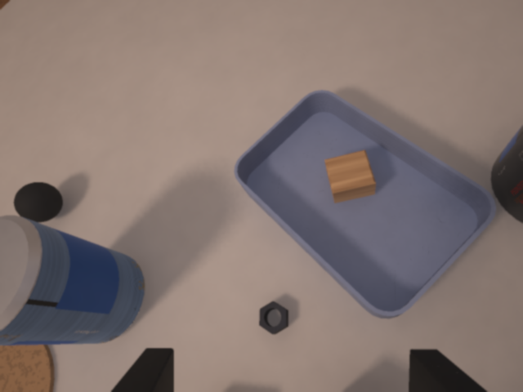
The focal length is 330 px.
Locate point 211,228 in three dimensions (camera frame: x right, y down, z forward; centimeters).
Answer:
(-4.3, 2.9, 28.2)

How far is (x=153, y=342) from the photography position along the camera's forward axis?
0.843ft

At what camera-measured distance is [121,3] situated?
1.503 feet

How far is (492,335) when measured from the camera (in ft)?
0.664

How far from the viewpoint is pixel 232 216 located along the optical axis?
0.282m

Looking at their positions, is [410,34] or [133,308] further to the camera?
[410,34]

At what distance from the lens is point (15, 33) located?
503 mm

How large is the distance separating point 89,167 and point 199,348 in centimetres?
22.5

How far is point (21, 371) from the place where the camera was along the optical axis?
27.2cm

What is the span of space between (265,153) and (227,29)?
185 mm

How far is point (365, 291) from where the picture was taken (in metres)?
0.228

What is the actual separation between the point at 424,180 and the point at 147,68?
326mm

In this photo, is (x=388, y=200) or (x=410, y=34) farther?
(x=410, y=34)

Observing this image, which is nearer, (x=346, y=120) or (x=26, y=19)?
(x=346, y=120)

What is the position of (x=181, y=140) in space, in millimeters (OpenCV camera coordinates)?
(-80, -57, 330)

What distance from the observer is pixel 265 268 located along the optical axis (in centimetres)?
25.6

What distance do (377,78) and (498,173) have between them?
0.434 feet
